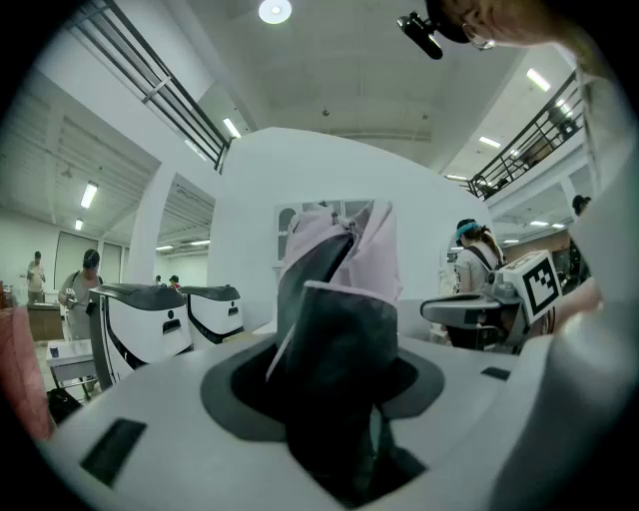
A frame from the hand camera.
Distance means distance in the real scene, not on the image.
Pixel (367,148) and pixel (237,284) are 2.47 metres apart.
The segment joining pixel (451,227) and pixel (360,159) has a length of 1.41 metres.
The real-world distance between pixel (400,135) and pixel (250,314) is approximately 6.09 metres.
From the viewpoint of this photo, pixel (400,135) is 3.73 metres away.
Pixel (367,148) appears at a camera distance of 1.75 metres.
